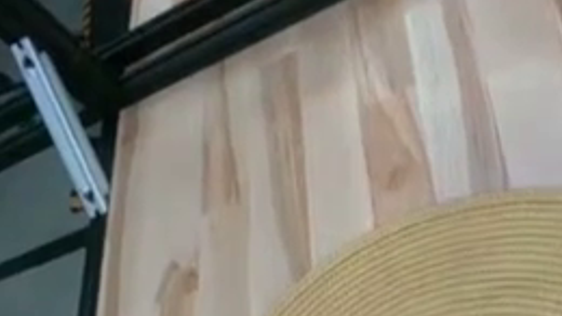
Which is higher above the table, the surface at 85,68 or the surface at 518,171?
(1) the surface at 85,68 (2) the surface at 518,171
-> (1)
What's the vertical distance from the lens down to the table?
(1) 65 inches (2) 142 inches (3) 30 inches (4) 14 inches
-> (4)
